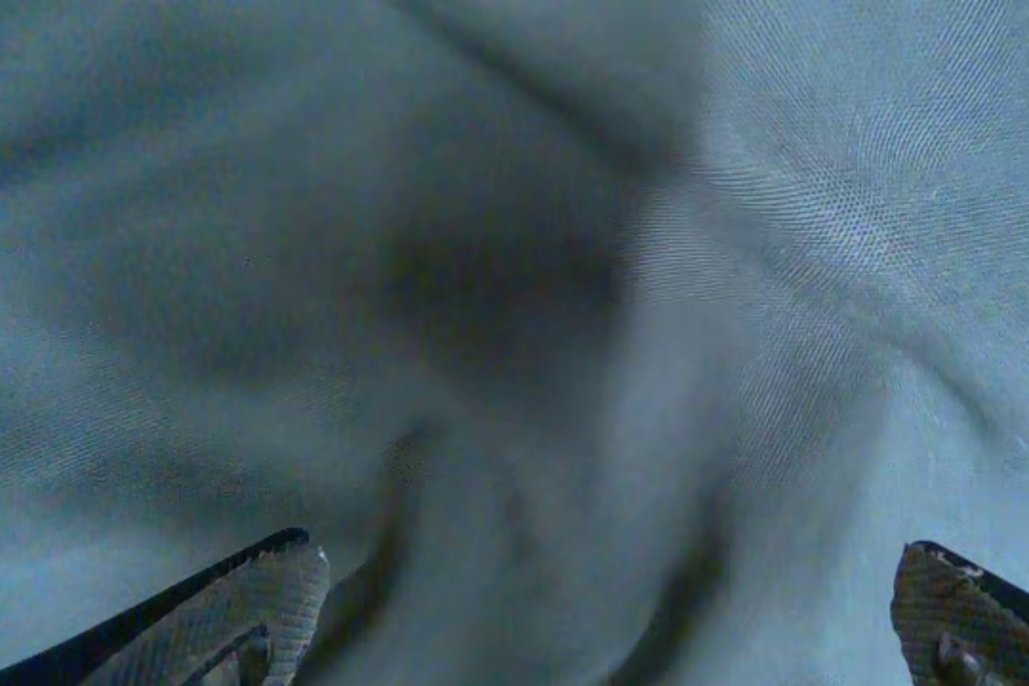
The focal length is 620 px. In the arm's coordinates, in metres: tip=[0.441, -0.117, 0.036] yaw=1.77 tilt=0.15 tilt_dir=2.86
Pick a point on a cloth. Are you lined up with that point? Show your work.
Cloth: at (763, 254)
Where the gripper would land: (591, 429)
Offset right in the image ≈ 0.037 m
Offset up in the image ≈ 0.040 m
Image right, in the arm's axes = (cos(yaw), sin(yaw)) = (cos(1.77), sin(1.77)) = (-0.198, 0.980)
Image up, in the arm's axes = (-sin(yaw), cos(yaw)) = (-0.980, -0.198)
Move = offset right * image right + offset up * image up = 0.037 * (-0.198, 0.980) + 0.040 * (-0.980, -0.198) = (-0.047, 0.028) m
Target = tip + move = (0.441, -0.117) + (-0.047, 0.028) = (0.394, -0.089) m
Distance to move = sqrt((-0.047)^2 + 0.028^2) = 0.055 m
Lined up (within 0.02 m)? 0.055 >= 0.02, so no
